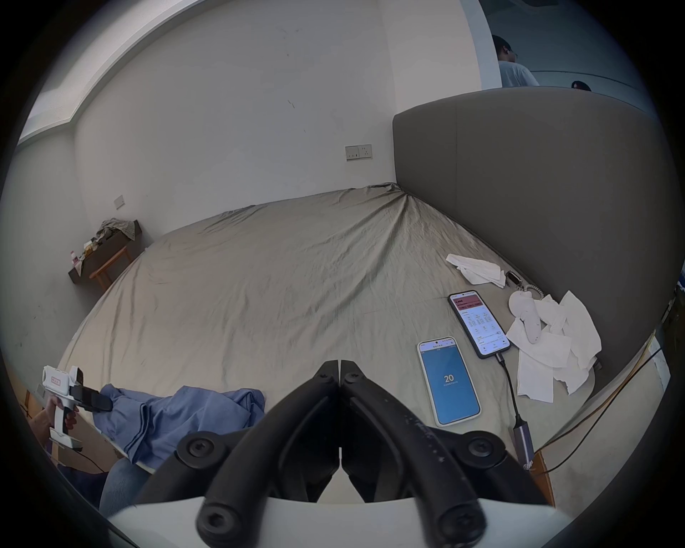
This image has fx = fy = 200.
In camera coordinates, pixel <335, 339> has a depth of 36.0 cm.
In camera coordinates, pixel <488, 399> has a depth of 21.8 cm.
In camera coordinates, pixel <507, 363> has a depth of 25.4 cm.
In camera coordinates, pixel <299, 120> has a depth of 103.2 cm.
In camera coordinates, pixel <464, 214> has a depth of 63.1 cm.
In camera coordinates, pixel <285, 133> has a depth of 107.5 cm.
